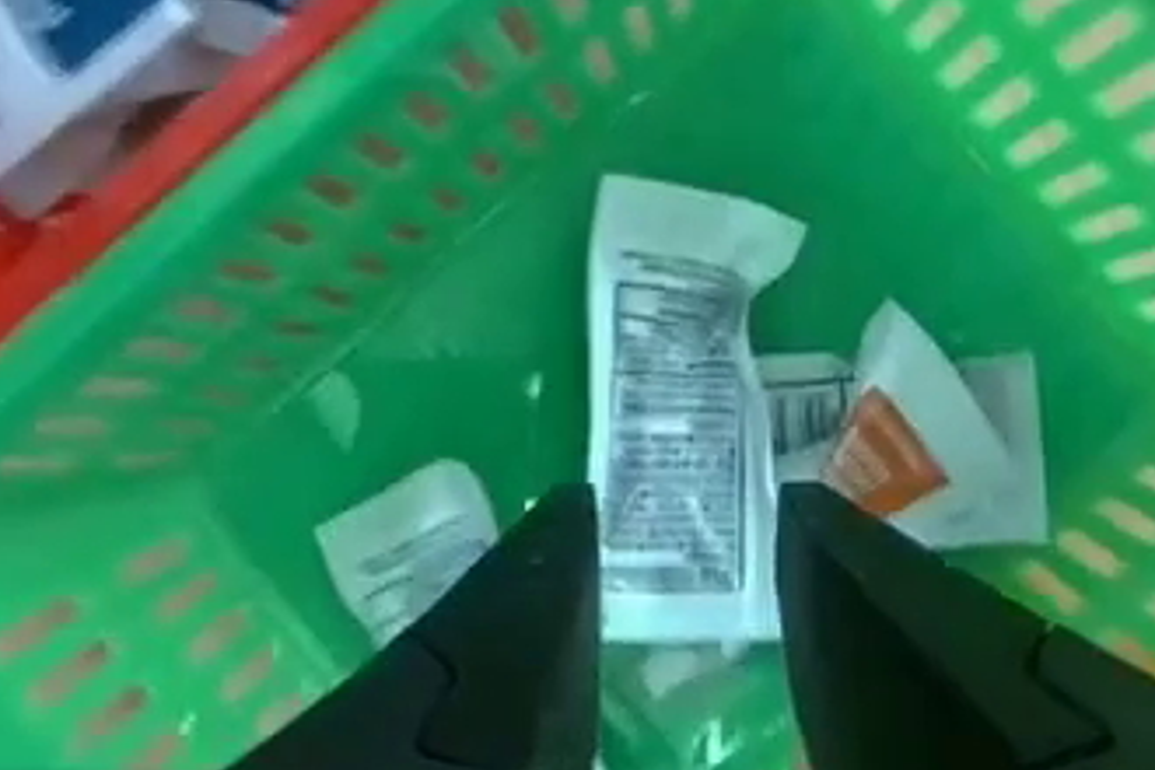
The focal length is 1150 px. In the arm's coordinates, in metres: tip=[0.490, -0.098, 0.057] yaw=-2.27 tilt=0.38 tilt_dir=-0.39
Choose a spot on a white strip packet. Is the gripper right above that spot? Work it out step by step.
White strip packet: pixel (684, 411)
Spot straight below the gripper: (724, 491)
Offset right in the image ≈ -0.005 m
Offset up in the image ≈ 0.011 m
Image right, in the arm's axes = (cos(yaw), sin(yaw)) = (cos(-2.27), sin(-2.27)) = (-0.644, -0.765)
Image up, in the arm's axes = (-sin(yaw), cos(yaw)) = (0.765, -0.644)
Move = offset right · image right + offset up · image up = -0.005 · (-0.644, -0.765) + 0.011 · (0.765, -0.644) = (0.012, -0.003) m
Goal = tip + move = (0.490, -0.098) + (0.012, -0.003) = (0.502, -0.101) m
Length of the move = √(0.012² + (-0.003)²) = 0.012 m
Lined up (within 0.02 m)? 0.012 < 0.02, so yes
